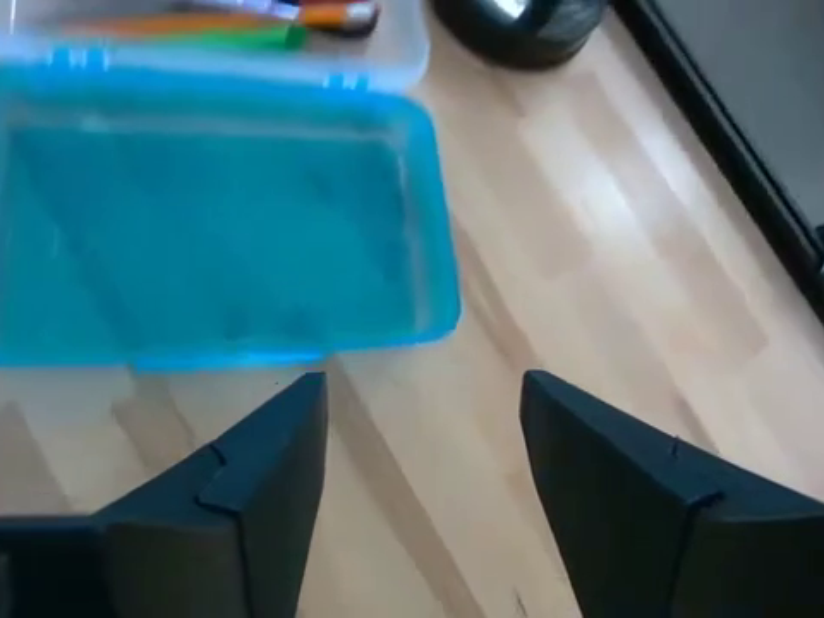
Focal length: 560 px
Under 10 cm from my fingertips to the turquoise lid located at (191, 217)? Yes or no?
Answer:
No
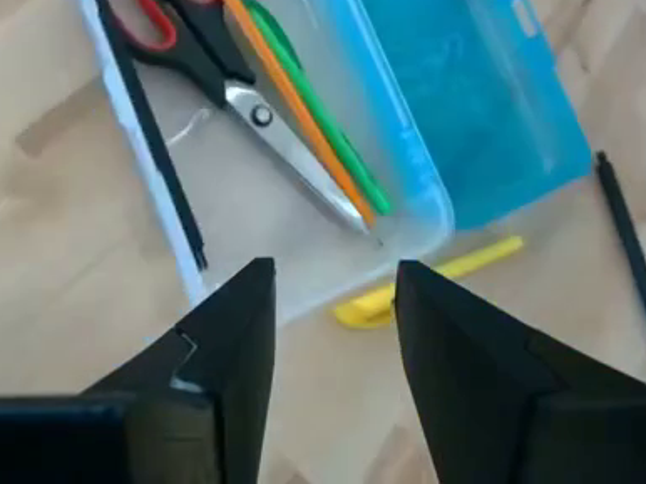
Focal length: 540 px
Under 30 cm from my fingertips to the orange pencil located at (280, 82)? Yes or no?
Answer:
Yes
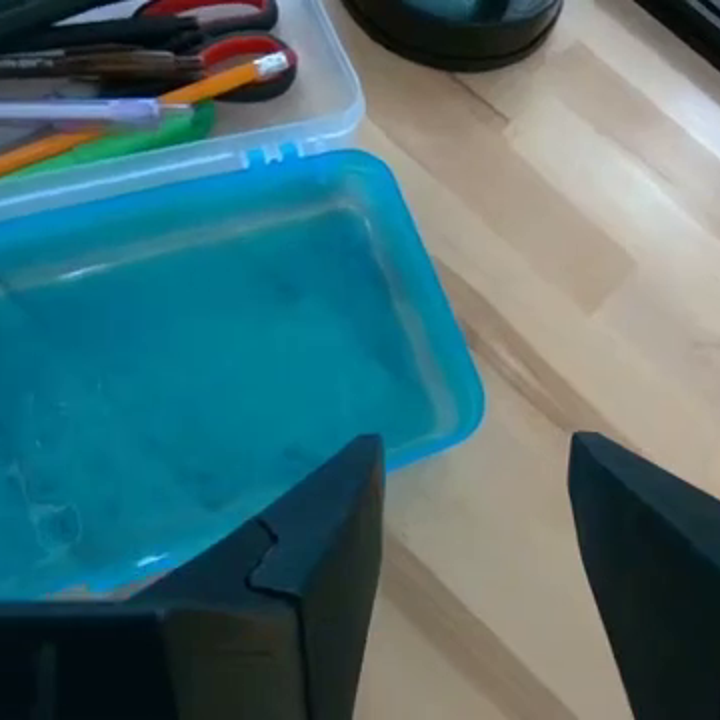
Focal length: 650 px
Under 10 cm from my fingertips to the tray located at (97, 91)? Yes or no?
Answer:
No
